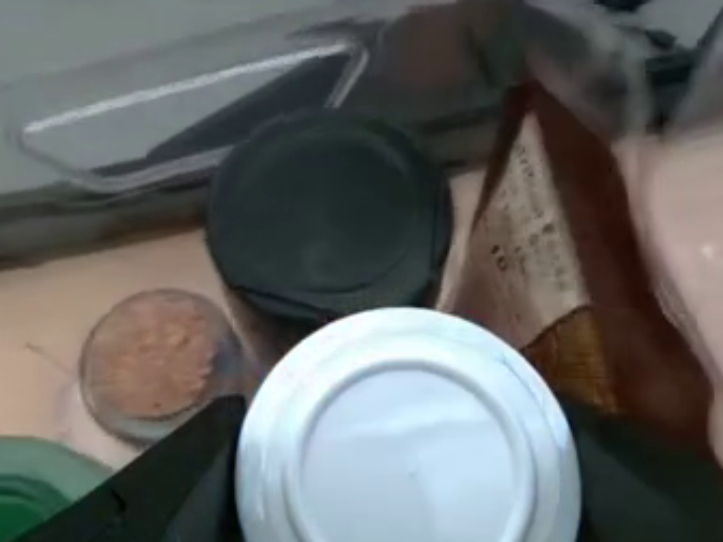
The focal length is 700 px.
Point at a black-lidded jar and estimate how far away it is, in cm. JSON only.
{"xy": [330, 220], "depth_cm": 11.2}
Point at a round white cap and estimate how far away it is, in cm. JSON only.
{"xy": [407, 482], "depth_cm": 8.4}
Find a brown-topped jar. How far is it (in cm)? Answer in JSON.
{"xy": [158, 358], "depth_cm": 16.2}
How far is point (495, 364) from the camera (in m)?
0.09
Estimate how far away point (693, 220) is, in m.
0.23
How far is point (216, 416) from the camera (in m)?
0.10
